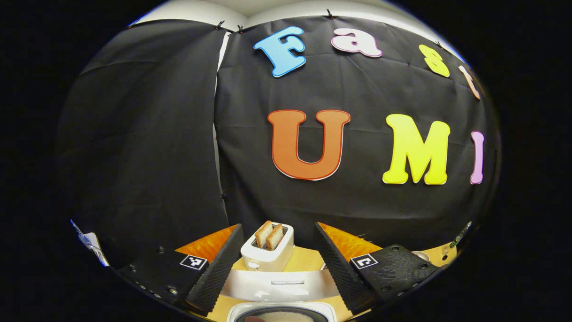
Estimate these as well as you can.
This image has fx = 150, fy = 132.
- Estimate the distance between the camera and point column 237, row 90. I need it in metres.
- about 0.571 metres
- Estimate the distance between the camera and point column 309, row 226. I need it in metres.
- about 0.549 metres
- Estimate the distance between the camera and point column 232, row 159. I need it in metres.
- about 0.614 metres
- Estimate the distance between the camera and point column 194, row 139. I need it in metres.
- about 0.516 metres
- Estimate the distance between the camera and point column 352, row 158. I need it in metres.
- about 0.479 metres
